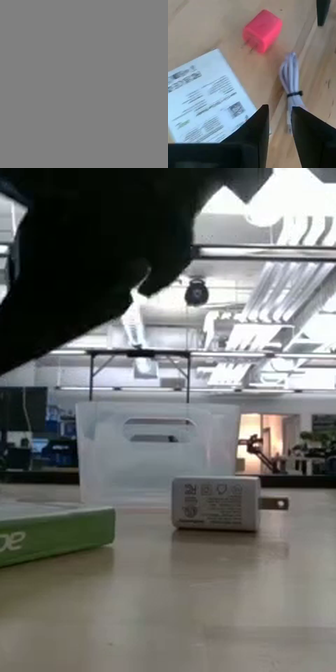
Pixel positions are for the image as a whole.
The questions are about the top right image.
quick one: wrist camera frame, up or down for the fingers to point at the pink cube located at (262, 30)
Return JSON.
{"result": "up"}
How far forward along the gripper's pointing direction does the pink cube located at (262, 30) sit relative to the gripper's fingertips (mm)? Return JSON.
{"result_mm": 88}
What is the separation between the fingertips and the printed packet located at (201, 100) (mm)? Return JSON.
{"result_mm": 89}
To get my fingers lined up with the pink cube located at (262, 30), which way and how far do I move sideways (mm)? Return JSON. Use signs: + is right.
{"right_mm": -17}
